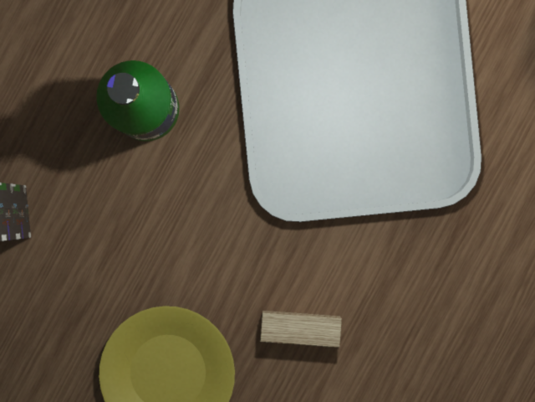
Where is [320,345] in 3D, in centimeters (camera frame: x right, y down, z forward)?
(6.0, 16.3, 177.2)

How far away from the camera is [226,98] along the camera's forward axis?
1817 millimetres

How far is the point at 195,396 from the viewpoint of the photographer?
181.1 centimetres

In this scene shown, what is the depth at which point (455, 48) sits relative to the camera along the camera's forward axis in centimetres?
181.4

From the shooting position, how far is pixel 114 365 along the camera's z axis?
5.911 feet

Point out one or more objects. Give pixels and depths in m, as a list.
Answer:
- bottle (137, 100): 1.552 m

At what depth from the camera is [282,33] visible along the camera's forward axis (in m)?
1.814

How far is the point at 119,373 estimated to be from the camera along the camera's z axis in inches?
71.06

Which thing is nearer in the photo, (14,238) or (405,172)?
(14,238)

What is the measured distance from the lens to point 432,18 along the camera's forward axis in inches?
71.44

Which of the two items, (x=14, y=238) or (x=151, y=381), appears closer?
(x=14, y=238)

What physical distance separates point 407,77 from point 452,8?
0.095m

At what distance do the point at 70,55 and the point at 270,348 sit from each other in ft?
1.348

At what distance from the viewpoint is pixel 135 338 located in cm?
180.6

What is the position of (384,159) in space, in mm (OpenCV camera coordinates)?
(136, -48, 1813)

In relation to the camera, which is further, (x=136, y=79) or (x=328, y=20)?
(x=328, y=20)

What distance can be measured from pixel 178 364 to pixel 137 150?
0.828 ft

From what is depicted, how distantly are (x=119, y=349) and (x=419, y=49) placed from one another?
48.9 centimetres
